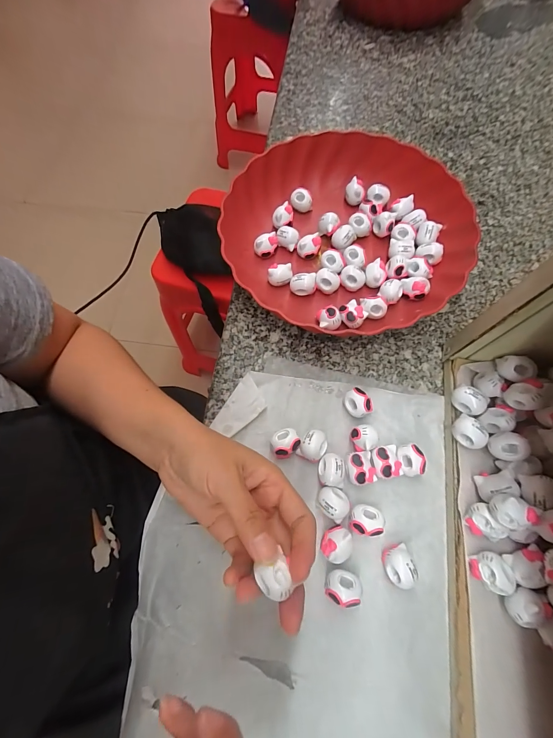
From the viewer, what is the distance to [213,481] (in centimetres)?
18.6

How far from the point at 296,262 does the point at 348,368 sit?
0.132 metres

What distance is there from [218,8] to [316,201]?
126.5 centimetres

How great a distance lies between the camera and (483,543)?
220 millimetres

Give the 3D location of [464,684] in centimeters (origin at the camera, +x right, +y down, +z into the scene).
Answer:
(12.2, 20.6, 19.8)

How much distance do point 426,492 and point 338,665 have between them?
5.40 inches

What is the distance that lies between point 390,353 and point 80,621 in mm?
315

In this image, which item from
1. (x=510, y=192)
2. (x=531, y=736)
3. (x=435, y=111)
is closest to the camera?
(x=531, y=736)

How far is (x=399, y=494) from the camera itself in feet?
0.816

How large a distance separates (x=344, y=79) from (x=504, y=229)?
12.99 inches

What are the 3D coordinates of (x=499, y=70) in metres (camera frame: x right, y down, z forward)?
(0.330, -0.442, 0.449)

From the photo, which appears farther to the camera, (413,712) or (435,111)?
(435,111)

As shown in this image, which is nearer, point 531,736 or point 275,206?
point 531,736

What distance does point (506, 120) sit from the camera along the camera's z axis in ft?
1.342

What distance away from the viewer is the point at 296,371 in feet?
0.958

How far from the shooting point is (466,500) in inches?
9.10

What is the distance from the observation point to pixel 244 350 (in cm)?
30.1

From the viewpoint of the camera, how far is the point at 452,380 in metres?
0.273

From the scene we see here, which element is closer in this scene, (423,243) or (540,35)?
(423,243)

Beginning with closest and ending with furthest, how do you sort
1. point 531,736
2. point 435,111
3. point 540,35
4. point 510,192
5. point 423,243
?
point 531,736
point 423,243
point 510,192
point 435,111
point 540,35

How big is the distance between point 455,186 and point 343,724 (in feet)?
1.497

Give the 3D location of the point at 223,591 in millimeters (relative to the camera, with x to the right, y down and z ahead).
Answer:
(-39, 166, 226)

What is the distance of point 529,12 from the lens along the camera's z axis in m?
0.502
